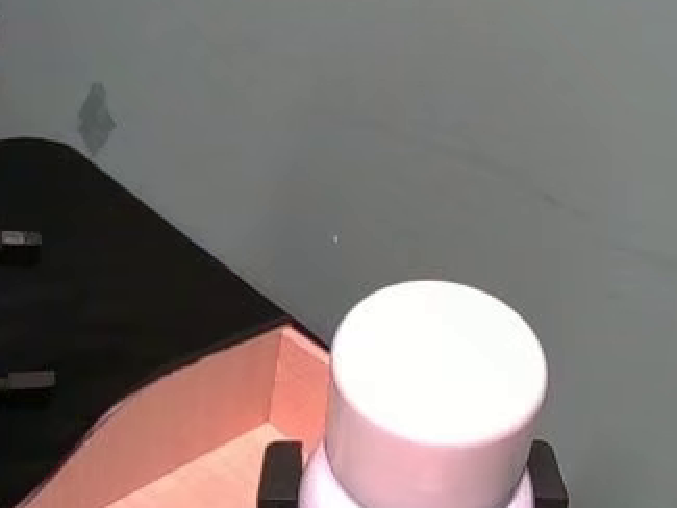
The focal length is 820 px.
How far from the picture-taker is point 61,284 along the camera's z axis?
62.4 centimetres

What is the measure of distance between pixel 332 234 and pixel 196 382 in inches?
10.20

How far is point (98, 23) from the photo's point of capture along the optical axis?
0.758 metres

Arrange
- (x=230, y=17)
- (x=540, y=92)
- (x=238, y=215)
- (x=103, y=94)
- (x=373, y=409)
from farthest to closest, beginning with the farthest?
(x=103, y=94)
(x=238, y=215)
(x=230, y=17)
(x=540, y=92)
(x=373, y=409)

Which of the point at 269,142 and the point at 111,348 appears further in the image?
the point at 269,142

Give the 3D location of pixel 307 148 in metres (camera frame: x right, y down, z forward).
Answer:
(-0.022, -0.076, 0.587)

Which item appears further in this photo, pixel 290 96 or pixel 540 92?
pixel 290 96

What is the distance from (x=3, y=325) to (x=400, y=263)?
27.3cm

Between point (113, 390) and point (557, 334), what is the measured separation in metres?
0.277

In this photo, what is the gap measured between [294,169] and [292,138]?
0.023 meters

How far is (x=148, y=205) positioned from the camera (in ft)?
2.509

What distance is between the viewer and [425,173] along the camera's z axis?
0.511 metres

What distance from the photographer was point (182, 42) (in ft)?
2.193

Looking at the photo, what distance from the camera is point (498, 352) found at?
0.425 ft

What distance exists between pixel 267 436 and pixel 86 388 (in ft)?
0.609

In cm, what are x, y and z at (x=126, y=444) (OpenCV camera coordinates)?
(-8.3, 7.5, 32.9)

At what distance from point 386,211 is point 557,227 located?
0.130 meters

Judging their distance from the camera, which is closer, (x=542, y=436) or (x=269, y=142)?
(x=542, y=436)

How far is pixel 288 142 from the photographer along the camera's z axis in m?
0.601

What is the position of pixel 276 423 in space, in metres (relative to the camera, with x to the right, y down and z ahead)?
(-0.029, 0.079, 0.391)

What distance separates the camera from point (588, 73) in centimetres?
41.5

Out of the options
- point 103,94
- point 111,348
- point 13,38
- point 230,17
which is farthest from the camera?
point 13,38

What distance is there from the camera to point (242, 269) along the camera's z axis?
67.9 centimetres
